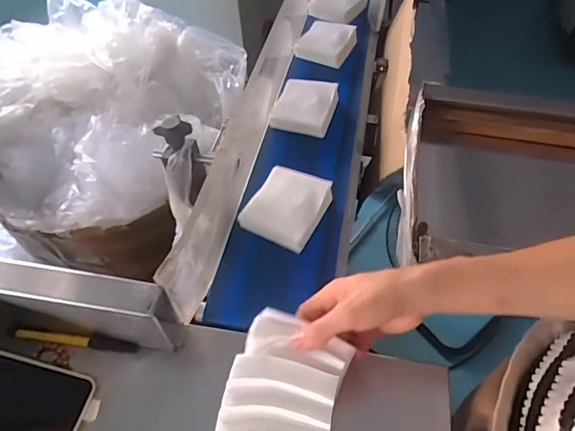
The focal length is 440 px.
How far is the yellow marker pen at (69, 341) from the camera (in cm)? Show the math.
Edge pixels: (16, 331), (139, 348)
Physical size across the line of sight ~ 13.6 cm
Size in pixels = sqrt((139 - 16)**2 + (348 - 331)**2) = 124 px
Distance = focal length * physical size / size in pixels = 440 * 13.6 / 124 = 48.3 cm
